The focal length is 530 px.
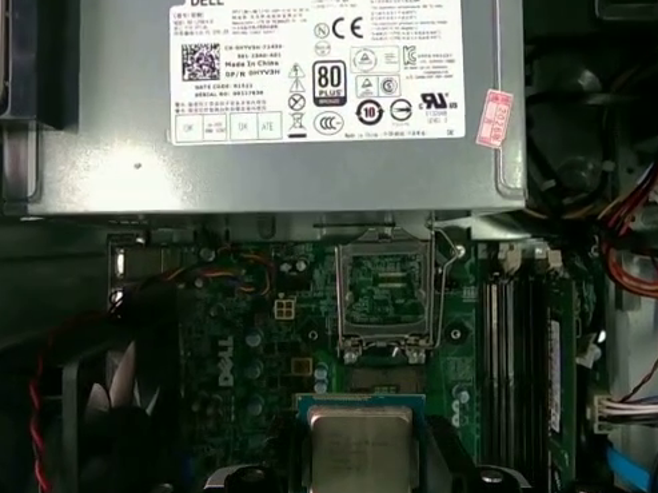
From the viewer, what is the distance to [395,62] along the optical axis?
0.137 m

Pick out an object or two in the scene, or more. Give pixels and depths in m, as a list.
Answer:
- socket [387, 294]: 0.281 m
- cpu [361, 460]: 0.153 m

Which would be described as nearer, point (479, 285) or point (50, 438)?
point (50, 438)

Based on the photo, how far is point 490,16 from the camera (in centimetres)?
13.7

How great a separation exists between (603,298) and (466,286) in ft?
0.236

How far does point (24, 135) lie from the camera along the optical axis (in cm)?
13.7

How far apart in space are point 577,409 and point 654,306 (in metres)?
0.084

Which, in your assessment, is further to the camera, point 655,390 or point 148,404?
point 655,390

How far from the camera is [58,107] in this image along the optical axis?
136 mm

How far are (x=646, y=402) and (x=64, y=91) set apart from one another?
26.4 centimetres

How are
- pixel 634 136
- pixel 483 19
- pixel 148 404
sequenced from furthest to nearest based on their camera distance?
pixel 634 136
pixel 148 404
pixel 483 19

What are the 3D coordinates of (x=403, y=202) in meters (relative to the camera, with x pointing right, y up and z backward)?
(0.020, 0.012, -0.138)

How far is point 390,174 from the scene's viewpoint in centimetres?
13.8

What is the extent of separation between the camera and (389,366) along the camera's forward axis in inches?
11.01

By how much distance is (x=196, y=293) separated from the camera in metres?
0.283

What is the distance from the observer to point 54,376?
5.61 inches

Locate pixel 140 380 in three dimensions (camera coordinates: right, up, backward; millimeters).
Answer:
(-75, -53, -213)
